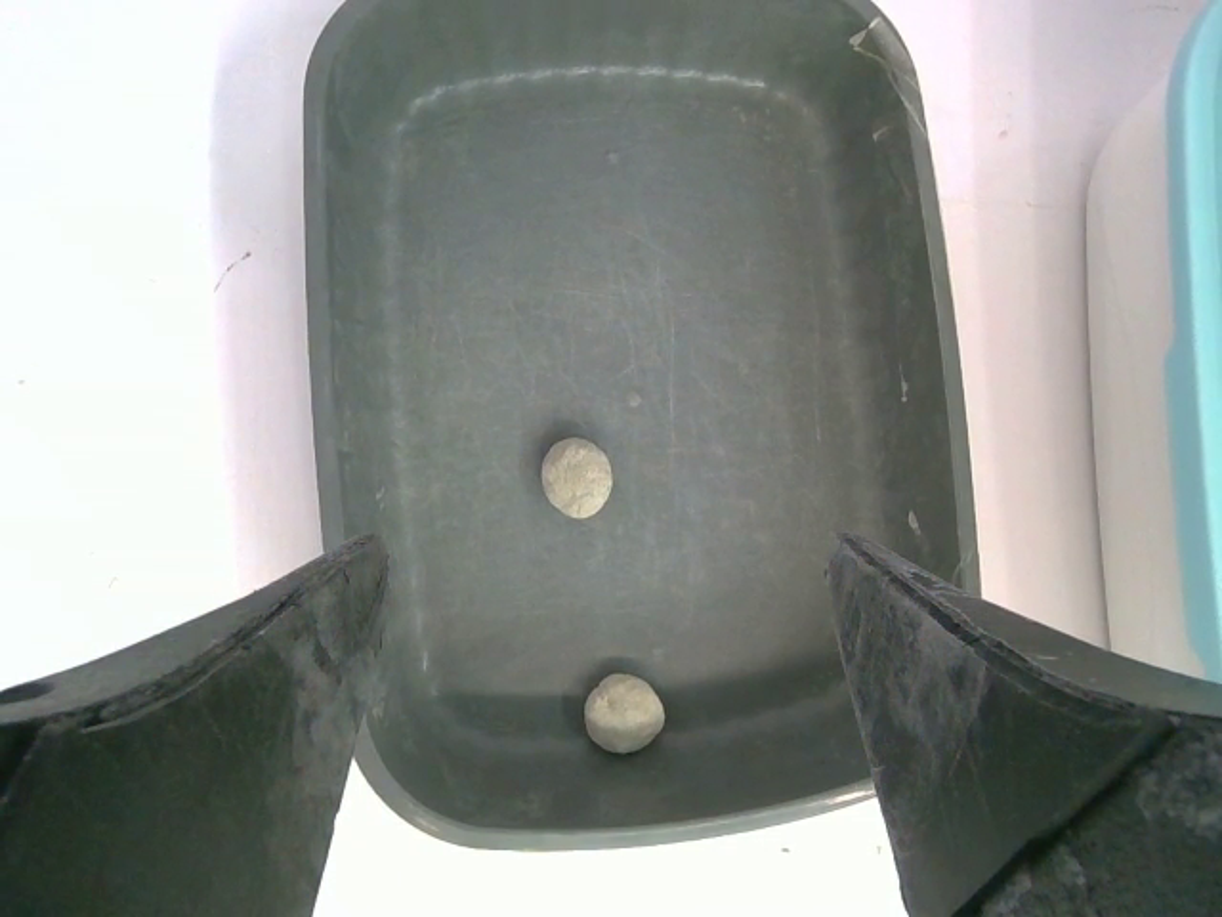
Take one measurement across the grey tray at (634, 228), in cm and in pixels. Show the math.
True size ~ 25.7 cm
Opposite edges: (318, 432), (960, 393)
Size in the image = sqrt((960 - 318)**2 + (432 - 393)**2) = 643 px
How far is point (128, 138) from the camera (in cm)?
33.7
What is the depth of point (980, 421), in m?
0.374
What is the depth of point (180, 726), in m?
0.080
